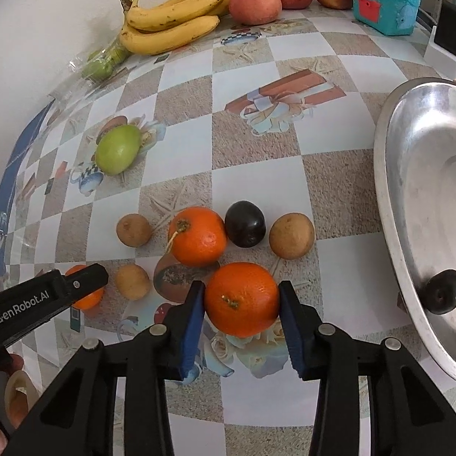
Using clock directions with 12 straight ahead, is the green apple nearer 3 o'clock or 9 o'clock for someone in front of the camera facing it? 3 o'clock.
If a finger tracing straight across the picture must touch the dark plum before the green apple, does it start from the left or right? Right.
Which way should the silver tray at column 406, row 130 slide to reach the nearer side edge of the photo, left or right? Right.
